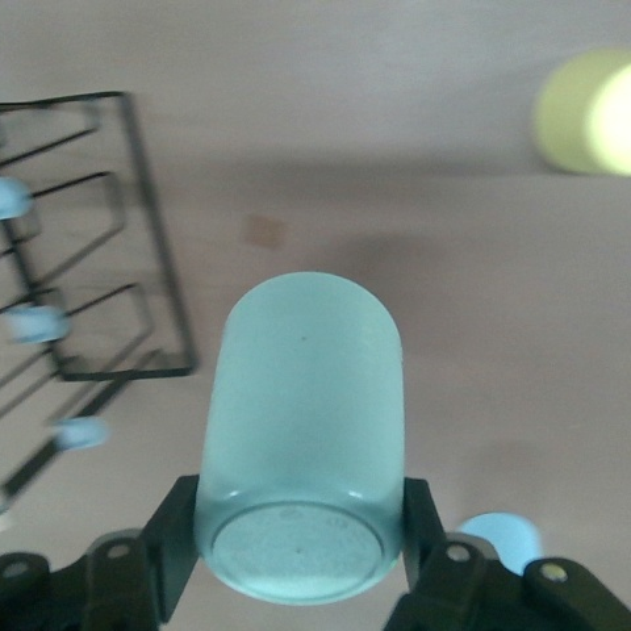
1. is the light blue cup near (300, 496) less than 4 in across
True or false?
true
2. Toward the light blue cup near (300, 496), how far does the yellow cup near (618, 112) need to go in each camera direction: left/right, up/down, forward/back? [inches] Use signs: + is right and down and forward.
(-5.9, +5.8, -5.2)
